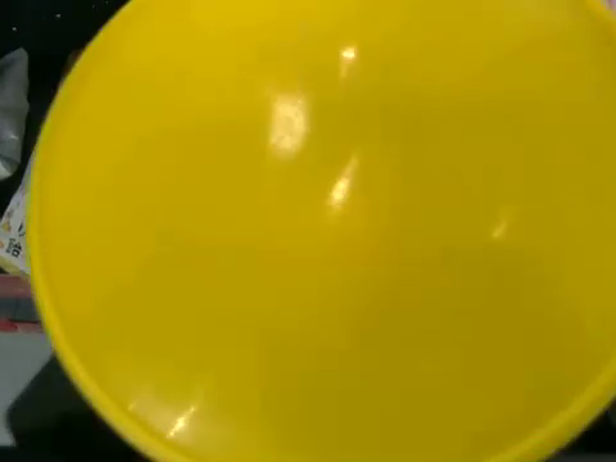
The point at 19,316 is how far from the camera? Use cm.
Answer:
97.8
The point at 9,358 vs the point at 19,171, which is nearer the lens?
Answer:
point at 19,171
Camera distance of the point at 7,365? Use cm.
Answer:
106.5
